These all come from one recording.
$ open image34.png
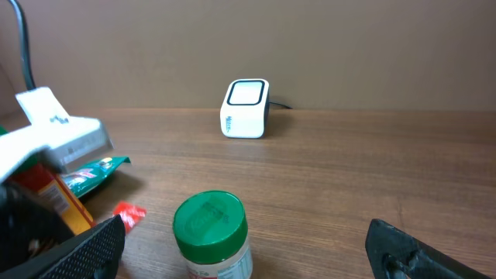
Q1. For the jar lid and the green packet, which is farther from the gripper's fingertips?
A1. the green packet

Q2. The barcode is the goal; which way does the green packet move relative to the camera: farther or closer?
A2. closer

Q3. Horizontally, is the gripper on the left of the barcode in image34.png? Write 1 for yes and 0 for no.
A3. 0

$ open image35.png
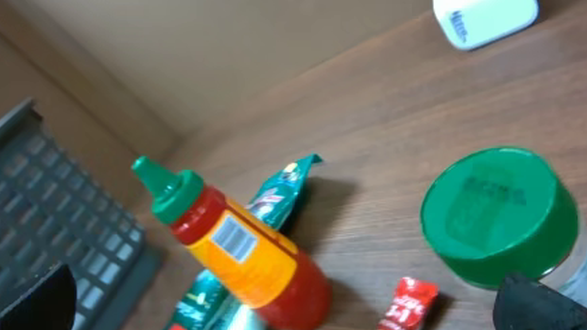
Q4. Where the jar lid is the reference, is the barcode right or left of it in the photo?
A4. left

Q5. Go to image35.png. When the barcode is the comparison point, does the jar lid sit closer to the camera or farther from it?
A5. closer

